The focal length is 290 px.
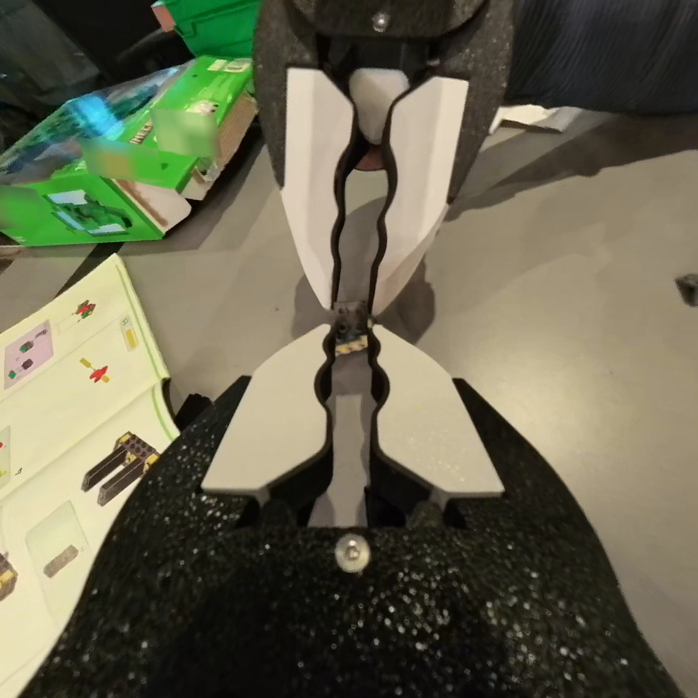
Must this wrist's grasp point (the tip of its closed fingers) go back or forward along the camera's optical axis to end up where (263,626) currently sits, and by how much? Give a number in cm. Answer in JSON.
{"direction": "back", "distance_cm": 10.2}

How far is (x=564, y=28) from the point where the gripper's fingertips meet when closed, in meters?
0.207

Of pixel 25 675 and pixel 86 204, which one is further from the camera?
pixel 86 204

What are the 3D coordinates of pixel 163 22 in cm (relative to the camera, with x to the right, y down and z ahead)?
(-33.8, -59.5, 53.4)

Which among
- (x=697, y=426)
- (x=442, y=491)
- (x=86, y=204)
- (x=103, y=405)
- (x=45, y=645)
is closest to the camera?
(x=442, y=491)

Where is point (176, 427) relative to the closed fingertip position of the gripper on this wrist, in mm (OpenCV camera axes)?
(-115, 61, 50)

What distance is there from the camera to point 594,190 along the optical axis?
0.205 m

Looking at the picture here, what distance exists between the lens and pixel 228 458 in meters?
0.069

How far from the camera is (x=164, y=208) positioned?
30.0 cm

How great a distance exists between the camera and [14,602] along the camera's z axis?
162mm

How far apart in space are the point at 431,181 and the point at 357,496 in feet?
0.493

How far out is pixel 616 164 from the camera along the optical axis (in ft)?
0.692

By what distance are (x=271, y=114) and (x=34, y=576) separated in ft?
0.883

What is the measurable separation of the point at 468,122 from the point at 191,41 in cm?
43.4

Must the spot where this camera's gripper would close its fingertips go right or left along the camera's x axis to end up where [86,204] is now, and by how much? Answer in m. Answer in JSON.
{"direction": "left", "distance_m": 0.262}

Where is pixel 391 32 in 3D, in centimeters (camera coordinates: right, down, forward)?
(1.5, -11.0, 10.2)

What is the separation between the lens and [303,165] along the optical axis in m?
0.119

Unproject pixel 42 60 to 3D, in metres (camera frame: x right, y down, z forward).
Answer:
(-2.412, -2.272, 2.304)

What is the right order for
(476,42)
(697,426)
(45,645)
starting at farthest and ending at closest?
(45,645)
(697,426)
(476,42)

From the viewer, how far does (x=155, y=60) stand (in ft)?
2.469

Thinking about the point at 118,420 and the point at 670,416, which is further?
the point at 118,420

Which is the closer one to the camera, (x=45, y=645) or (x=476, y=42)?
(x=476, y=42)

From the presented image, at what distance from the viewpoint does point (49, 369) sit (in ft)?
0.858

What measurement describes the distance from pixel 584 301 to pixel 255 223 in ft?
0.916

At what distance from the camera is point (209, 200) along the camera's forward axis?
0.335 meters

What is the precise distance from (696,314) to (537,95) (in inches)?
6.52

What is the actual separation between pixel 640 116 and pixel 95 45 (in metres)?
1.245
